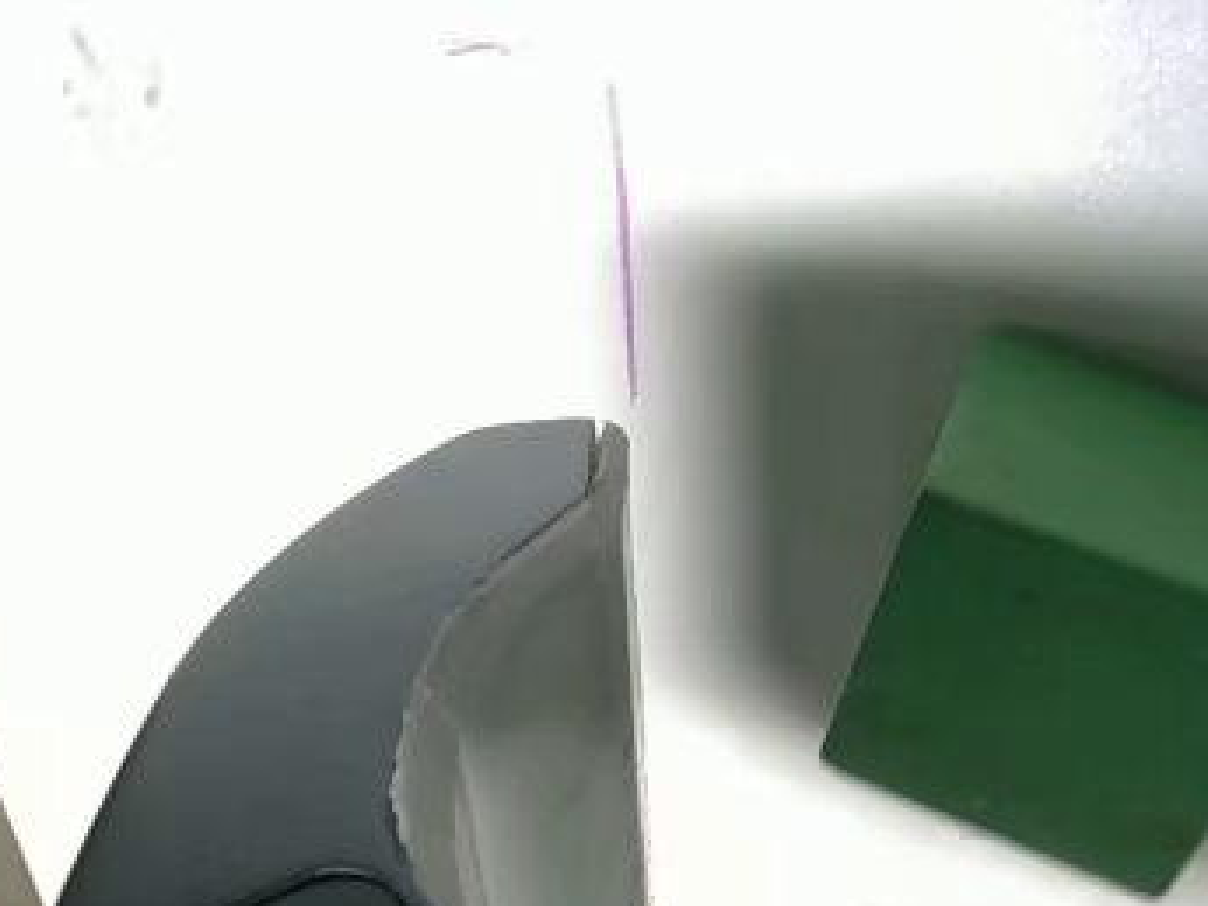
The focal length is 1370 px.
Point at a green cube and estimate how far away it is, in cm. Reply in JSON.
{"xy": [1108, 603], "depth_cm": 13.2}
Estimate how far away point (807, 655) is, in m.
0.200
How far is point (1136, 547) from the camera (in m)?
0.131
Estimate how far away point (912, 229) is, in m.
0.158
